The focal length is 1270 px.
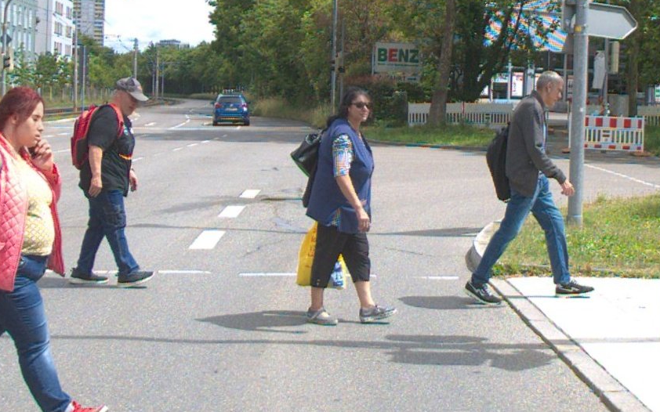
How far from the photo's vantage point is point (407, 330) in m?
8.58

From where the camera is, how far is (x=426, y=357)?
7.72m

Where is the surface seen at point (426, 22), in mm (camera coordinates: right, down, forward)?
(3862, -7005, 50339)

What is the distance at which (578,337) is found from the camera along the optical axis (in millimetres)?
8181

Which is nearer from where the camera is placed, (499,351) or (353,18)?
(499,351)

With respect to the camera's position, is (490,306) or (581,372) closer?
(581,372)

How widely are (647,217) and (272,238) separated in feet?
15.5

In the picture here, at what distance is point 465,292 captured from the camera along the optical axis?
33.7 feet

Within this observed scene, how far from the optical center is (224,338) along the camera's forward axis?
27.3ft

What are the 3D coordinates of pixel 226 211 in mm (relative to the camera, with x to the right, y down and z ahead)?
(-1319, 58, 16349)

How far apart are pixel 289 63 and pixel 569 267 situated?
64140 mm

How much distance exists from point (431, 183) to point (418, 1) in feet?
90.0

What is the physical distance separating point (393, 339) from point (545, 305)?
1688 mm

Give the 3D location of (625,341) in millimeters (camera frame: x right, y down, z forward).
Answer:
(1859, 814, 8036)

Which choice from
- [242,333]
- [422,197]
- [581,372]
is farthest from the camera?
[422,197]

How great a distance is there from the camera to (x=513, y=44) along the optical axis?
5337 centimetres

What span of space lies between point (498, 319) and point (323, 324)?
125 cm

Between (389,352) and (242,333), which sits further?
(242,333)

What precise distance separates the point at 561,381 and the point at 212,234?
7.17m

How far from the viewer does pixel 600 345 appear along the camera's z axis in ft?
25.8

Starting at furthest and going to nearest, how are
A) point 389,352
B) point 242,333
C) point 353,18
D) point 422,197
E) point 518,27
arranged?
1. point 353,18
2. point 518,27
3. point 422,197
4. point 242,333
5. point 389,352

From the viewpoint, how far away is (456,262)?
12043 mm

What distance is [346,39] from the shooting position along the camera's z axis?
51045 millimetres
